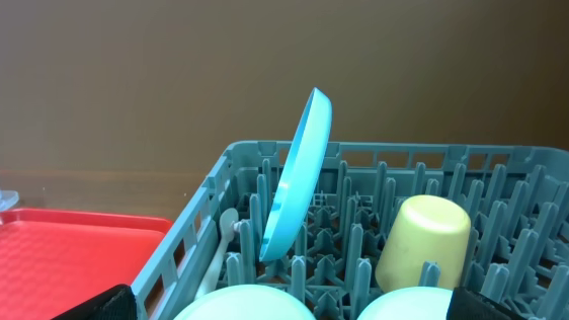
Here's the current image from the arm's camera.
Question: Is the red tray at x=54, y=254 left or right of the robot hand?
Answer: left

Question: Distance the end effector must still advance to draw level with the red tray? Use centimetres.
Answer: 26

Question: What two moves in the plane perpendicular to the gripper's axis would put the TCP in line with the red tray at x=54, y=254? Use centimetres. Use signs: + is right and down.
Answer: -30, 18

